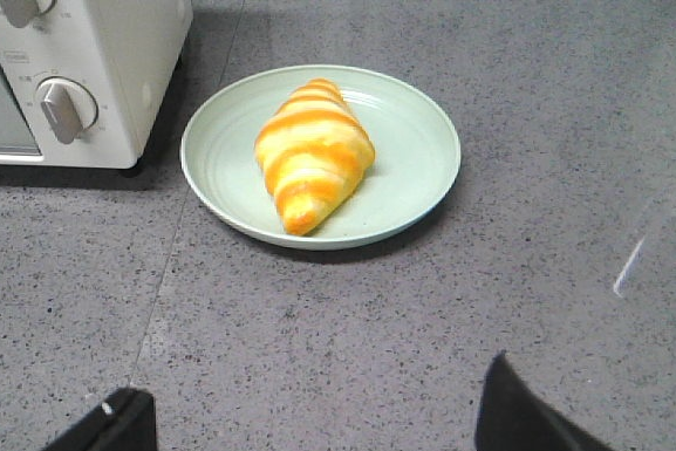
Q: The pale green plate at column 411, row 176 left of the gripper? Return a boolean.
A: False
